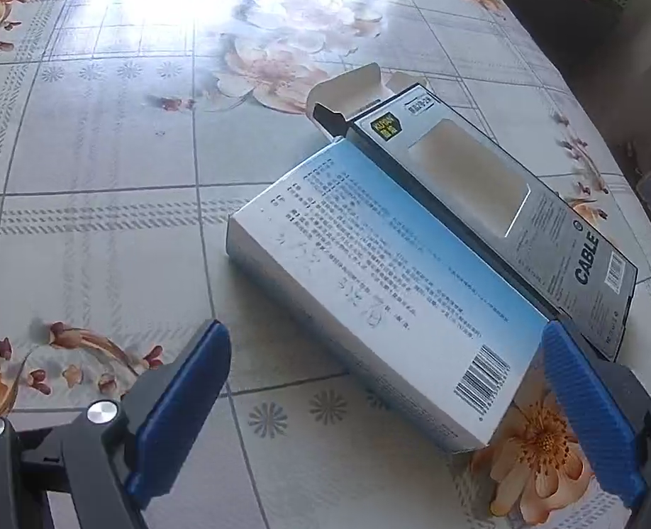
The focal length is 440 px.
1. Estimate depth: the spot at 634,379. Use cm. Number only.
7.4
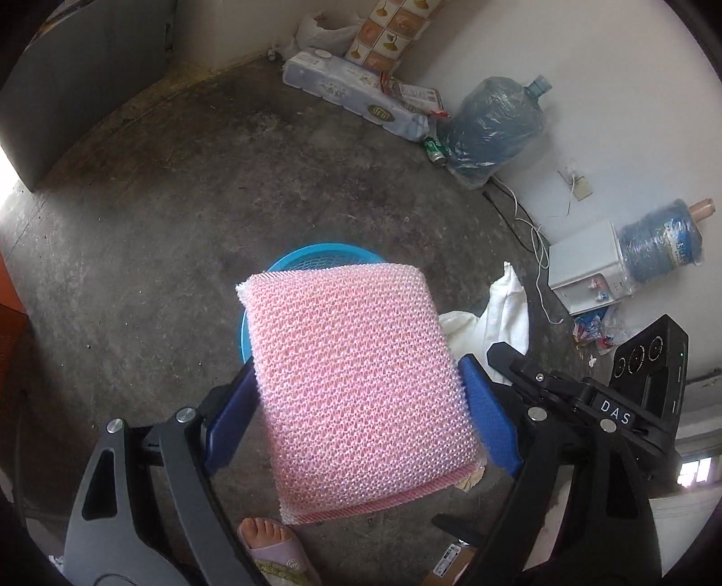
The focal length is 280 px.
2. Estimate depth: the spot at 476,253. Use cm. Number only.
81.6
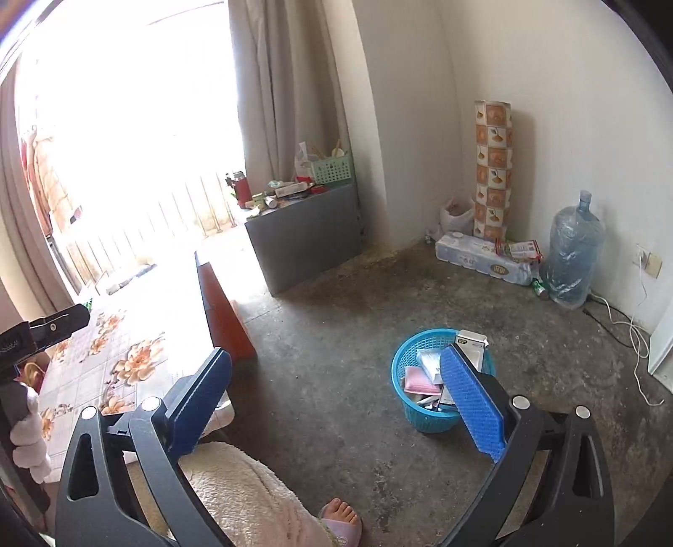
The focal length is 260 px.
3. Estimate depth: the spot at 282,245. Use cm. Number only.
116.6
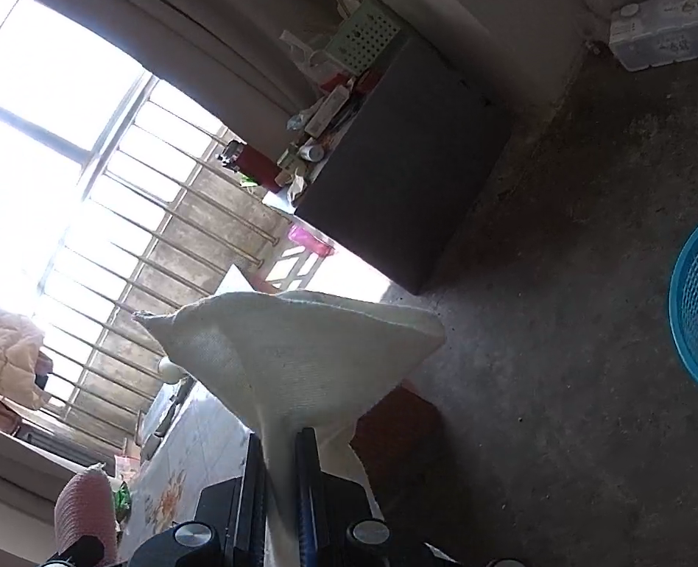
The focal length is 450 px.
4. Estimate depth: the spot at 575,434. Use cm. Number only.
65.6
